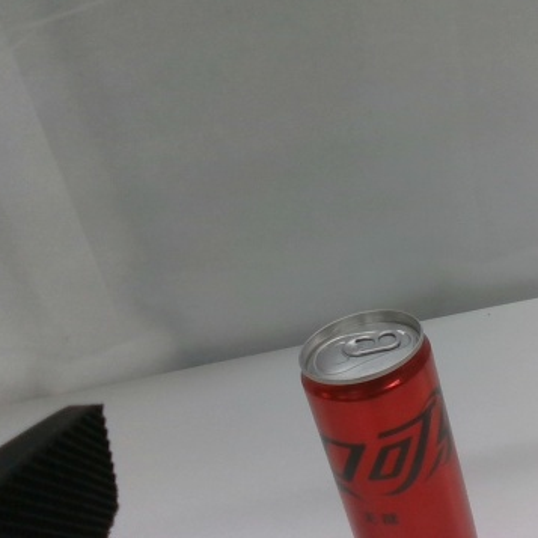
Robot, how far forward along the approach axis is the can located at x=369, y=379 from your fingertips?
About 5.0 in
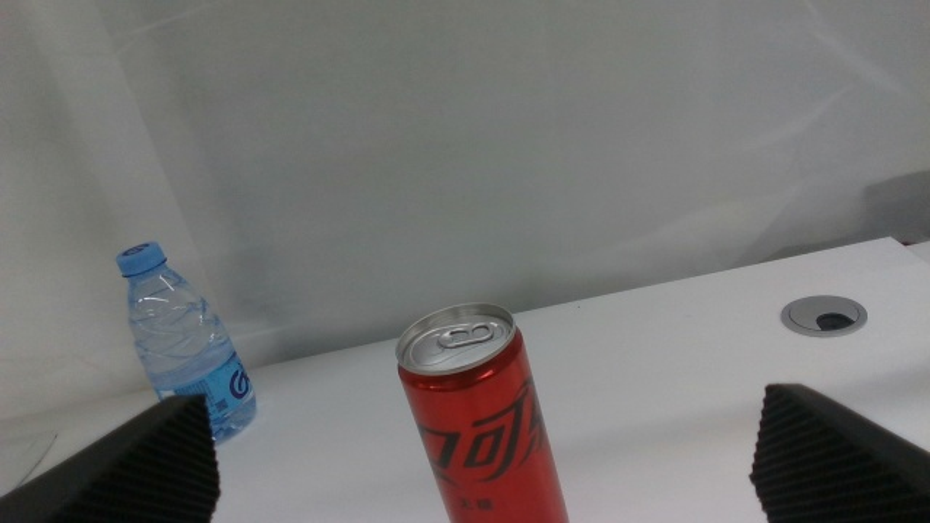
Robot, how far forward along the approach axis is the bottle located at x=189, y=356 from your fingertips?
About 13.7 in
